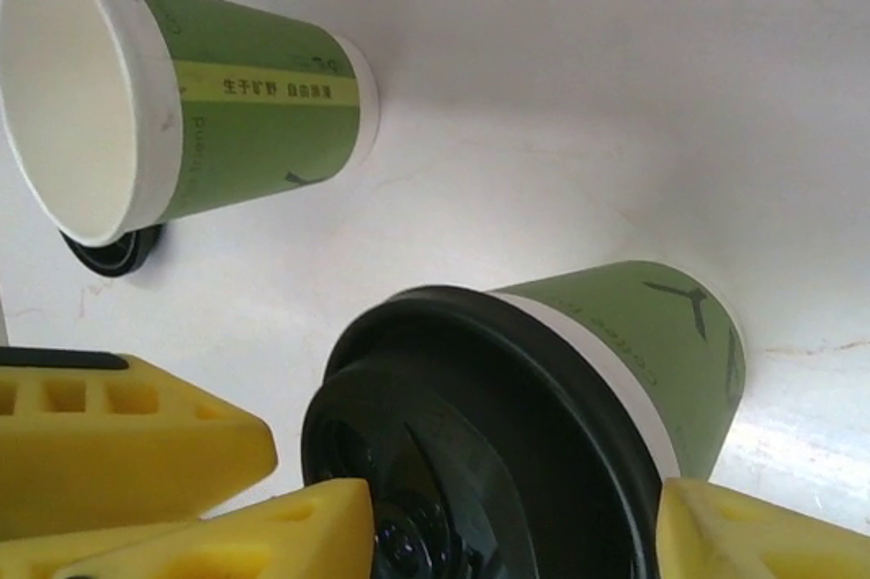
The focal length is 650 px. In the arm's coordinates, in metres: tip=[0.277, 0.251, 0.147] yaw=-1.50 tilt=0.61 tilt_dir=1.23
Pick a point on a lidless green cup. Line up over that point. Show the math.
Lidless green cup: at (233, 110)
Where the gripper would land: (549, 481)
Offset right in the image ≈ -0.144 m
Offset up in the image ≈ 0.059 m
Image right, in the arm's axes = (cos(yaw), sin(yaw)) = (cos(-1.50), sin(-1.50)) = (0.071, -0.997)
Image up, in the arm's axes = (-sin(yaw), cos(yaw)) = (0.997, 0.071)
Move = offset right × image right + offset up × image up = -0.144 × (0.071, -0.997) + 0.059 × (0.997, 0.071) = (0.049, 0.148) m
Goal = tip + move = (0.277, 0.251) + (0.049, 0.148) = (0.326, 0.399) m
Distance to move = √(0.049² + 0.148²) = 0.156 m
Lined up before the move (within 0.02 m)? 0.156 ≥ 0.02, so no
